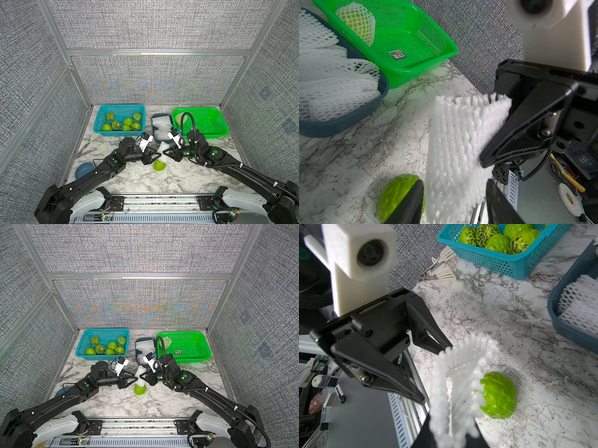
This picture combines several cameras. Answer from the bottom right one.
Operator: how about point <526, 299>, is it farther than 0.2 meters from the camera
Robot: Yes
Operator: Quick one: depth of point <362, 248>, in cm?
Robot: About 6.6 centimeters
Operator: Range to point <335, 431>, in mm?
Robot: About 539 millimeters
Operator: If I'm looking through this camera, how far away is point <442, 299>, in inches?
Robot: About 18.9 inches
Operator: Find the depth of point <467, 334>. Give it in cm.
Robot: About 36.3 centimeters
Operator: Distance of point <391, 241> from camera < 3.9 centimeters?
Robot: No
